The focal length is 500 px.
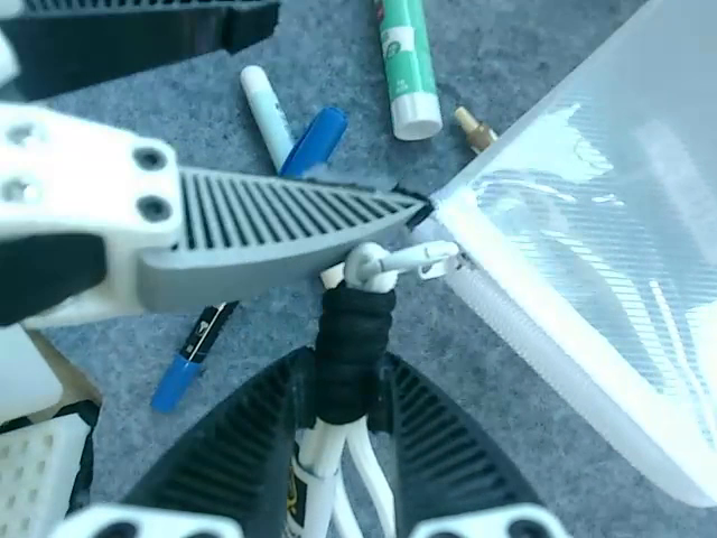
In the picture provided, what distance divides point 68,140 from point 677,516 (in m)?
0.228

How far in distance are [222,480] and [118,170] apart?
2.11 inches

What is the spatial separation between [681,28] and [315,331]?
0.665 feet

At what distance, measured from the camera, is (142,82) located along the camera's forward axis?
228 mm

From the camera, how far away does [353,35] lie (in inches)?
8.94

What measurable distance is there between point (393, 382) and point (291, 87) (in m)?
0.159

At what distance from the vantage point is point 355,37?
22.7 cm

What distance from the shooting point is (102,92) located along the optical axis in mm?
228

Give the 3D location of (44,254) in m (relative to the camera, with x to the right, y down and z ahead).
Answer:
(-0.051, -0.002, 0.079)

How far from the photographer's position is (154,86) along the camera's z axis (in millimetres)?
227

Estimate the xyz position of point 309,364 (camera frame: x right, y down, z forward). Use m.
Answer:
(-0.015, 0.023, 0.120)

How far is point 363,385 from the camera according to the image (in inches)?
4.73

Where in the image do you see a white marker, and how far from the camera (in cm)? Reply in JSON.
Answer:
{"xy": [270, 112], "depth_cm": 21.3}

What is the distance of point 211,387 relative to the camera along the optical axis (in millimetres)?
206

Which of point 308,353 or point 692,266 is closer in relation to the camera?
point 308,353

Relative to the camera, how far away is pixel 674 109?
8.30 inches

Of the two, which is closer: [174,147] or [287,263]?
[287,263]

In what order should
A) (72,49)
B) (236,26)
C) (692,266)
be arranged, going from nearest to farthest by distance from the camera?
(72,49)
(236,26)
(692,266)
